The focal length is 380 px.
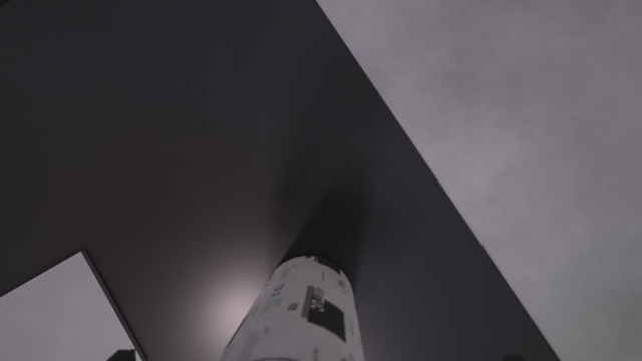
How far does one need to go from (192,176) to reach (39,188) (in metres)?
0.094

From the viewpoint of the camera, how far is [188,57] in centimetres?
22.7

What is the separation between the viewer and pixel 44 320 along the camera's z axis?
22.8cm

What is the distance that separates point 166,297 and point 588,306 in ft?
0.822

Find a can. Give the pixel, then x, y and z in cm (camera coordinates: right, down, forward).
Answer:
(300, 317), at (-0.7, 4.5, 12.6)

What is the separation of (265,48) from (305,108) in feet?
0.141

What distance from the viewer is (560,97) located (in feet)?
0.731

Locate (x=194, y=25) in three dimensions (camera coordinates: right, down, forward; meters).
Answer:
(-0.076, -0.092, 0.227)

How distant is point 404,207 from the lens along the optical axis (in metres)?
0.224

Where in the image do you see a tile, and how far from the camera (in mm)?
[63, 317], 227 mm

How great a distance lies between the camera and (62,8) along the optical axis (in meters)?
0.229

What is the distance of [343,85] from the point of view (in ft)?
0.737

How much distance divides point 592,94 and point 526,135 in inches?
1.76

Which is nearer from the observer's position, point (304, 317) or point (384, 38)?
point (304, 317)

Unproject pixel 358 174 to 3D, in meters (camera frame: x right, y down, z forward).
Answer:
(0.022, -0.003, 0.225)

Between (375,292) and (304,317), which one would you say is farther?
(375,292)

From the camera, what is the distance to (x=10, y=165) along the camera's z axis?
0.231 meters

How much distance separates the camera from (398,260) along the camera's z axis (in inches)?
8.84

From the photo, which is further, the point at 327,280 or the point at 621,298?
the point at 621,298
